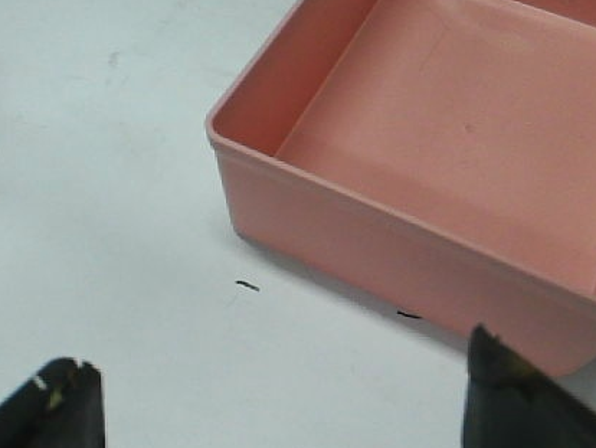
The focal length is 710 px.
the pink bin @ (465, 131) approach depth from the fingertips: 15.3 in
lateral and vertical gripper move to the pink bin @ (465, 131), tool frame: 5.3 in to the right, 2.1 in down
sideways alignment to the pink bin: 5.3 in to the right
